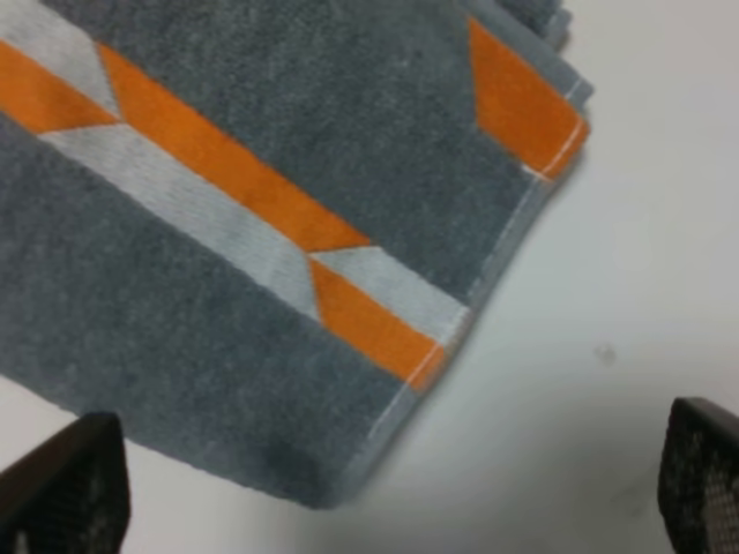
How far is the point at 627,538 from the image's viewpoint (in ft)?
0.838

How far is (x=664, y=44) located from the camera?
21.1 cm

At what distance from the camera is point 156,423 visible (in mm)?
224

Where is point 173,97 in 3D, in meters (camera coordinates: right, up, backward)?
(-0.056, 0.051, -0.201)

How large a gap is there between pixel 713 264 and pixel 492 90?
9.3 cm

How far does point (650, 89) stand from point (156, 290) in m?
0.160

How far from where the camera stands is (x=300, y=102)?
205mm

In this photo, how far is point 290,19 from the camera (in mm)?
199

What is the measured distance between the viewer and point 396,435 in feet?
0.777

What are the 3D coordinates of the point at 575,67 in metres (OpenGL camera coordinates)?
(0.063, 0.065, -0.219)

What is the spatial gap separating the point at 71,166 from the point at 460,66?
115 mm

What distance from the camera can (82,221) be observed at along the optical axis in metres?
0.204

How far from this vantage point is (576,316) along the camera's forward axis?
0.231 metres

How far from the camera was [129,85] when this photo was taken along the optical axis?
0.199 metres

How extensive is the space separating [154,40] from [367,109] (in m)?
0.062

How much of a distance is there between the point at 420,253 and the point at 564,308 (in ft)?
0.170

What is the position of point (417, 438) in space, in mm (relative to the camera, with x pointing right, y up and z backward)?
(15, -54, -238)

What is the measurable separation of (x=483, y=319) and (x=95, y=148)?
12.8 centimetres
